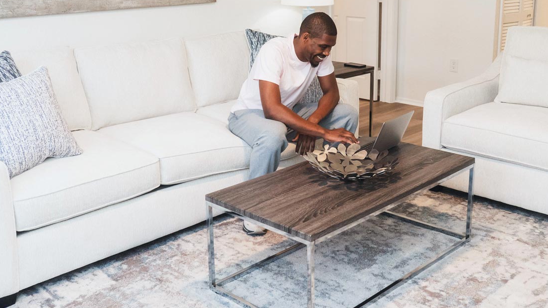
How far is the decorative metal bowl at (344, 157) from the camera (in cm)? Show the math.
Edge pixels: (302, 155), (395, 164)
Real span ≈ 38.1 cm
Span in pixels = sqrt((395 - 302)^2 + (164 - 155)^2) = 93 px
Focal length ≈ 620 px
Distance from the camera = focal length * real span / span in pixels = 620 * 38.1 / 93 = 254.0 cm
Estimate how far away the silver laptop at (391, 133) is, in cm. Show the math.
Edge pixels: (413, 110), (377, 150)
Real span ≈ 24.6 cm
Span in pixels = sqrt((413 - 377)^2 + (150 - 110)^2) = 54 px
Distance from the camera = focal length * real span / span in pixels = 620 * 24.6 / 54 = 282.4 cm
